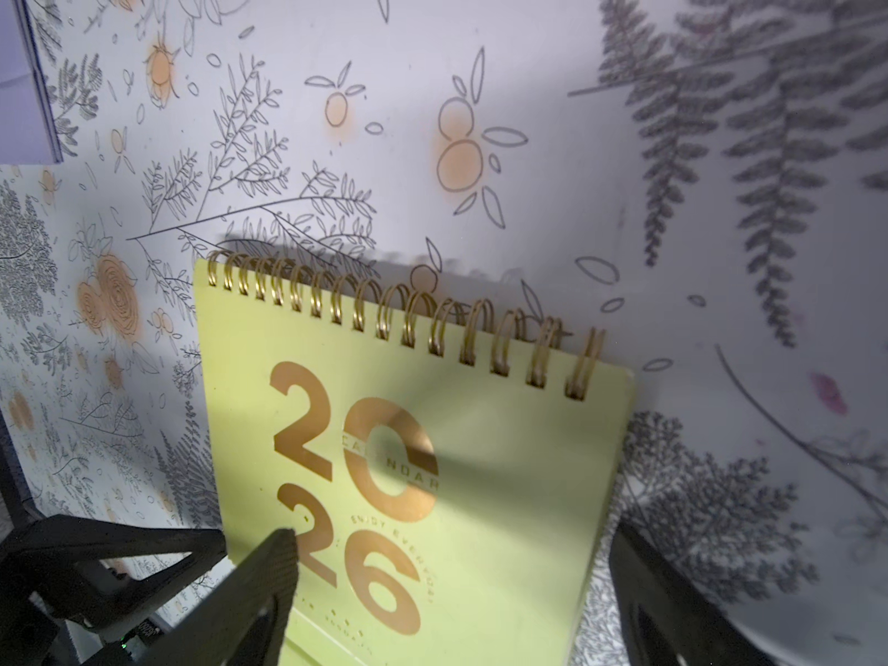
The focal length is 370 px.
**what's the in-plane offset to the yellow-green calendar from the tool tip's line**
Left by 1.1 centimeters, up by 1.7 centimeters.

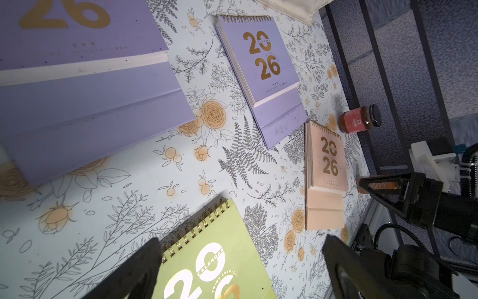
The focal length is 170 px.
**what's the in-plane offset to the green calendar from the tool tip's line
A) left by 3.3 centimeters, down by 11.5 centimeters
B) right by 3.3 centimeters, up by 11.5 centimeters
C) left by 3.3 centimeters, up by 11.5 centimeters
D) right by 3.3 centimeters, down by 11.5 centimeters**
A)

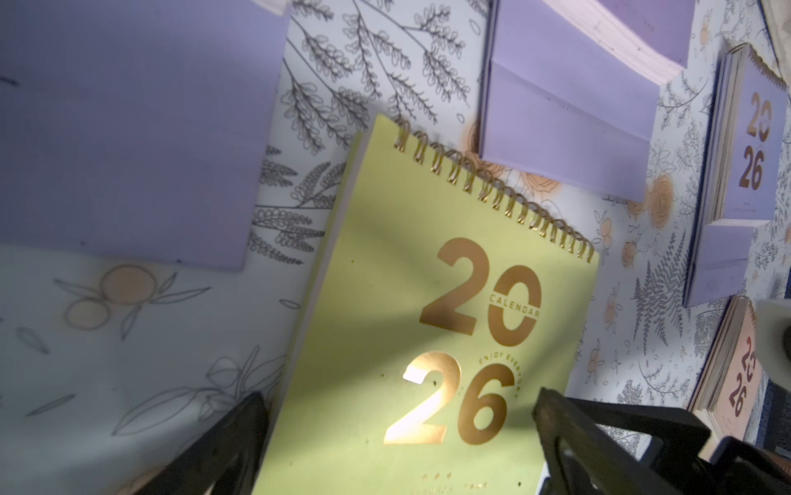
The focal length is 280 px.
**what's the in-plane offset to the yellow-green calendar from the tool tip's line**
Right by 1.9 centimeters, up by 1.6 centimeters.

